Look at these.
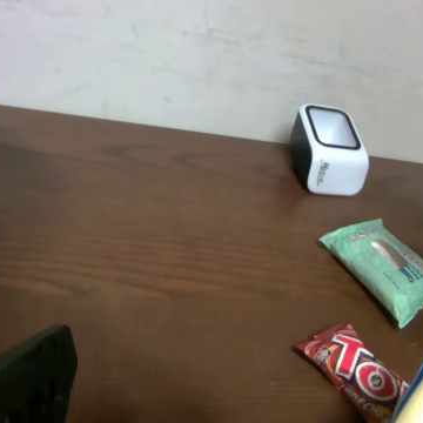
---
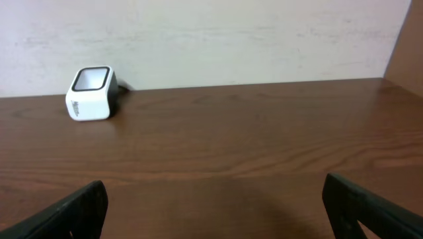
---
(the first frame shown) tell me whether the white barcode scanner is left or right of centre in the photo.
right
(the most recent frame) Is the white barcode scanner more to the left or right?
left
